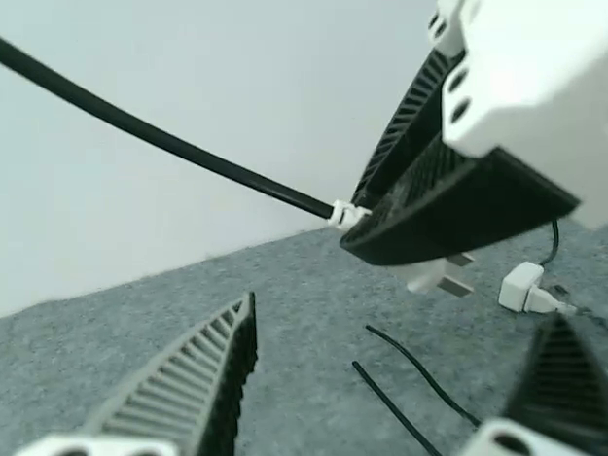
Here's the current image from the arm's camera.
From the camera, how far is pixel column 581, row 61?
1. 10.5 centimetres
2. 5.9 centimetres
2.
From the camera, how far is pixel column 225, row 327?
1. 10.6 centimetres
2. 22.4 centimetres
1.
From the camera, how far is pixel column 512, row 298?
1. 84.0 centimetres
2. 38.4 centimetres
2.
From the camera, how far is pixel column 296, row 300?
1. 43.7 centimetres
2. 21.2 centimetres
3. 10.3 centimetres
1.
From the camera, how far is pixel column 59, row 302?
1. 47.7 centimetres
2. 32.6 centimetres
1.
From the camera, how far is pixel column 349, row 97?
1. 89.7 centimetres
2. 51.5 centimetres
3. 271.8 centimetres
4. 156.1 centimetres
2.
